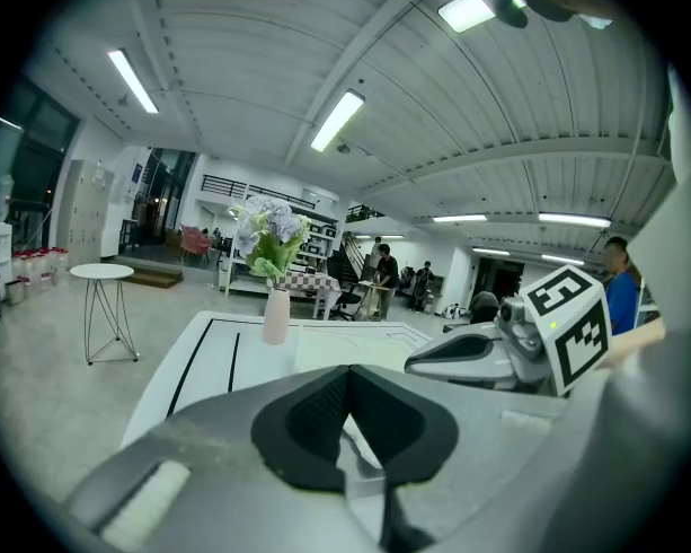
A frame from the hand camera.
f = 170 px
1. Nearer to camera: the spot at pixel [414, 195], or the spot at pixel [187, 279]? Reply in plain English.
I'd say the spot at pixel [187, 279].
2. Which has the larger depth value, the spot at pixel [363, 227] or the spot at pixel [271, 141]? Reply in plain English.
I'd go with the spot at pixel [363, 227].
3. Give me the depth of the spot at pixel [201, 240]. Reply in plain English.
I'd say 323 centimetres.
